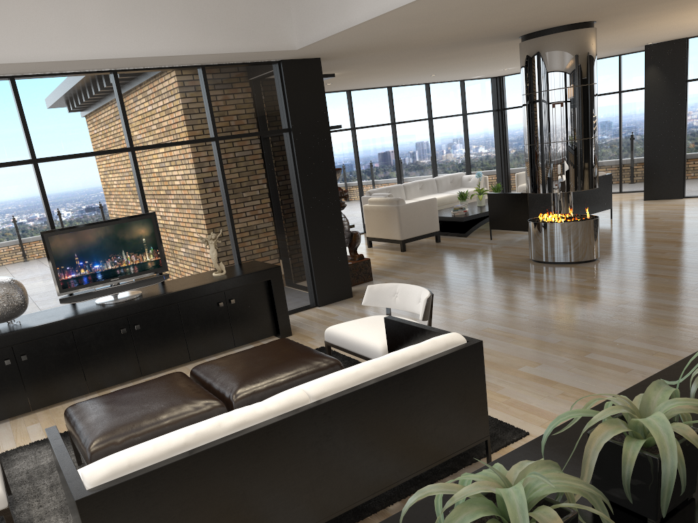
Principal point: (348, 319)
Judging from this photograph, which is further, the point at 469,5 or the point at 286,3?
the point at 286,3

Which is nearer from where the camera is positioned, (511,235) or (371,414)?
(371,414)

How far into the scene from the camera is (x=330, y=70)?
25.9 ft

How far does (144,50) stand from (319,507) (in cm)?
423

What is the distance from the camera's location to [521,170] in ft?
45.3

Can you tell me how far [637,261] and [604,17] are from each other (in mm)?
2756

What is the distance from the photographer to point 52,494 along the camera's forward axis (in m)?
3.69

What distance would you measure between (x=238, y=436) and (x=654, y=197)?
11.1m

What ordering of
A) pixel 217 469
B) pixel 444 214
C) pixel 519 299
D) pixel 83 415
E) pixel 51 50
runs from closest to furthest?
pixel 217 469, pixel 83 415, pixel 51 50, pixel 519 299, pixel 444 214

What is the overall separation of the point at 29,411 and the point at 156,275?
160 centimetres

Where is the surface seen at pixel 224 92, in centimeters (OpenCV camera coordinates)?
(-128, -232, 618)

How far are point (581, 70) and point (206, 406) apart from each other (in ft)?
19.0

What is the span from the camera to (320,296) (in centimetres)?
711

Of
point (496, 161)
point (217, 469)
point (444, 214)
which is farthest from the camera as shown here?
point (496, 161)

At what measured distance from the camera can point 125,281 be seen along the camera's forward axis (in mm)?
5526

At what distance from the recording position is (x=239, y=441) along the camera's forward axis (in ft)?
8.09

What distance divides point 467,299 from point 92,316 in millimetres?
3803

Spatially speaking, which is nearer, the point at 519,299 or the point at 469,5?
the point at 469,5

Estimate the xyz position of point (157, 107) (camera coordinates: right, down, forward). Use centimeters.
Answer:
(-186, -206, 584)

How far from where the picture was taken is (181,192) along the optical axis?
6112 mm

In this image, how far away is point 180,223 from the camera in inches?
242

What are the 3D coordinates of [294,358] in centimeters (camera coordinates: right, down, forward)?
(-37, 27, 408)

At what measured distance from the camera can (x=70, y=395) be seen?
519 centimetres
